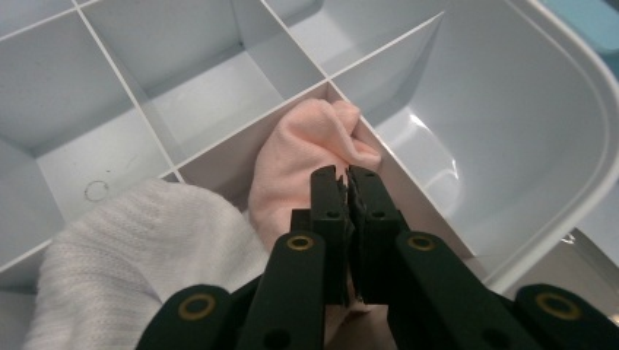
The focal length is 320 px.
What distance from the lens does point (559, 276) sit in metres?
0.147

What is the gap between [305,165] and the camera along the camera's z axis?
0.108 metres

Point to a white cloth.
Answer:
[137,247]

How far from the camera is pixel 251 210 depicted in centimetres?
11.6

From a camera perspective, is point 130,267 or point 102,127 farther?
point 102,127

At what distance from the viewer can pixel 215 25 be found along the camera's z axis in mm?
161

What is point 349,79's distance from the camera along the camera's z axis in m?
0.122

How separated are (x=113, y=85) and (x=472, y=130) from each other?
0.172 meters

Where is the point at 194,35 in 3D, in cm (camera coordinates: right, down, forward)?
(-5.8, -7.1, 16.0)

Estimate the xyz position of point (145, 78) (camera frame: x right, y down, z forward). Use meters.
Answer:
(-0.084, -0.050, 0.162)

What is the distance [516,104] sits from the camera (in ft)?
0.393

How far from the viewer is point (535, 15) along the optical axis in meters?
0.101

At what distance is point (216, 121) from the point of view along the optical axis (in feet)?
0.544

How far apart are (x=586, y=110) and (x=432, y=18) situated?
0.064 m

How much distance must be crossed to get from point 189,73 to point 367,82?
3.95 inches

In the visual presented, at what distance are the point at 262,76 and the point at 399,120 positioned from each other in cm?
7.9

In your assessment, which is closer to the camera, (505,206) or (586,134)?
(586,134)

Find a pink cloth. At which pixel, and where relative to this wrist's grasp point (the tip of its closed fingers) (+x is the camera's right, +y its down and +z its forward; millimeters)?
[307, 143], offset (-11, -17, -4)

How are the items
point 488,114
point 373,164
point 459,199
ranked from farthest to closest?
1. point 459,199
2. point 488,114
3. point 373,164
